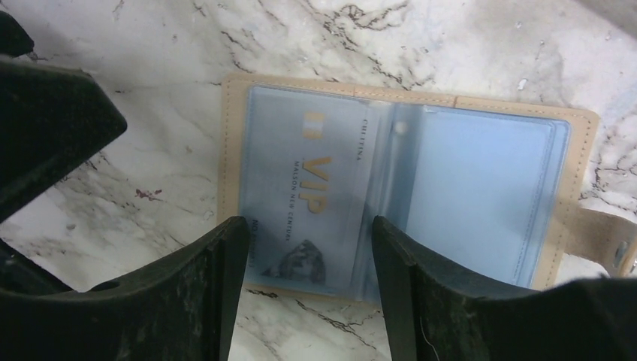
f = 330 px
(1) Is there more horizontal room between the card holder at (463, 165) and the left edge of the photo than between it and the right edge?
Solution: Yes.
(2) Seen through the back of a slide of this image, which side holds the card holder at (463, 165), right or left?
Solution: Left.
